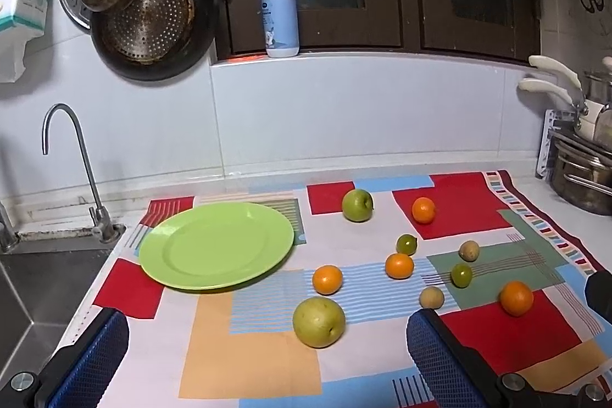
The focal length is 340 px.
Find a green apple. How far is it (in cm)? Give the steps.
Location: (358, 205)
Endpoints: (357, 188), (357, 222)
Size in the image = 222 - 188 = 34 px
True size ≈ 5.2 cm
Distance = focal length · true size / size in the image = 340 · 5.2 / 34 = 52.0 cm
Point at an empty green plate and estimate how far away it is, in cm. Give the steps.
Location: (217, 246)
Endpoints: (139, 253), (294, 238)
Size in the image = √((294 - 139)² + (253 - 238)²) = 156 px
True size ≈ 22.1 cm
Distance = focal length · true size / size in the image = 340 · 22.1 / 156 = 48.2 cm
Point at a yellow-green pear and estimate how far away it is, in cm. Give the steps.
Location: (318, 320)
Endpoints: (292, 322), (346, 322)
Size in the image = 346 - 292 = 54 px
True size ≈ 5.1 cm
Distance = focal length · true size / size in the image = 340 · 5.1 / 54 = 32.1 cm
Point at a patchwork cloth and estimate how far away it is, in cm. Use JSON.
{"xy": [272, 391], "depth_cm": 26.8}
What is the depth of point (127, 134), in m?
0.586
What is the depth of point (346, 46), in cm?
58.3
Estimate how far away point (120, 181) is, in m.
0.629
